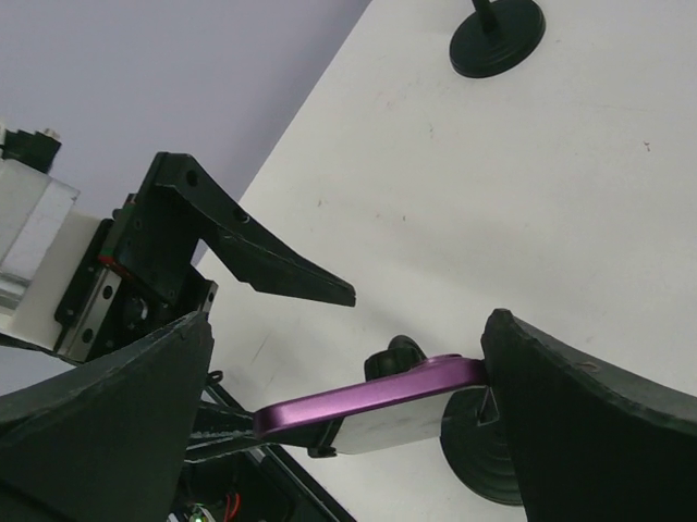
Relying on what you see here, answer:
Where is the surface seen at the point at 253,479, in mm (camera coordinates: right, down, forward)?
(-97, 223, 478)

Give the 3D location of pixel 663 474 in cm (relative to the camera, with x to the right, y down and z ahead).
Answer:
(5.1, 3.5, 7.5)

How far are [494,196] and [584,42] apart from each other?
19.1 centimetres

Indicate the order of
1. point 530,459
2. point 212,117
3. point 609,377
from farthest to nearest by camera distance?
point 212,117 → point 530,459 → point 609,377

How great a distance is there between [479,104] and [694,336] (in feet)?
1.052

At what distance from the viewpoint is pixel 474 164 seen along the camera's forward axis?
495mm

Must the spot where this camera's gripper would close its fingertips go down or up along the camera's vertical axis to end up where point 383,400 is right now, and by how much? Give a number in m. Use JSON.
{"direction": "down", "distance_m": 0.023}

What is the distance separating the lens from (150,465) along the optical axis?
91 millimetres

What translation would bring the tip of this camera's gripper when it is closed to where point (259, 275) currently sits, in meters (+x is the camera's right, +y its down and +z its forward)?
(-0.049, -0.011, 0.110)

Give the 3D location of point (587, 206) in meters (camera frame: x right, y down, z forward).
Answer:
(0.209, -0.048, 0.407)

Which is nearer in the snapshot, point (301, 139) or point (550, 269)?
point (550, 269)

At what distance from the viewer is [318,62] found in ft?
2.477

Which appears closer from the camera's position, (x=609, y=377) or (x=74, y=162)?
(x=609, y=377)

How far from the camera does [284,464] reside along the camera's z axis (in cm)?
46.7

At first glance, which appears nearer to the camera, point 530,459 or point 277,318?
point 530,459

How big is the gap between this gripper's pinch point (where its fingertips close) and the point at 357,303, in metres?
0.354

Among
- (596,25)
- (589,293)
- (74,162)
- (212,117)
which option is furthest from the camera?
(212,117)

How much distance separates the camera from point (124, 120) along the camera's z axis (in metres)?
0.611

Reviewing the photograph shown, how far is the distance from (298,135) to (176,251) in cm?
50.4

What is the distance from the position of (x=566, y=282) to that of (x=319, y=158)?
37.8 cm

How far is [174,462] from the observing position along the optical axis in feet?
0.346

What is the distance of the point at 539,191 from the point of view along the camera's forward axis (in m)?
0.438

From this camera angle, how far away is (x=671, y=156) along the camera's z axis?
384 mm

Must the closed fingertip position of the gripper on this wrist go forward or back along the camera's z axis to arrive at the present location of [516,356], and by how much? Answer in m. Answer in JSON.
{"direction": "back", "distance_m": 0.022}

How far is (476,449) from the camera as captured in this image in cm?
36.4

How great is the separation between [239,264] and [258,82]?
0.531m

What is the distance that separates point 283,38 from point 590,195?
1.681 feet
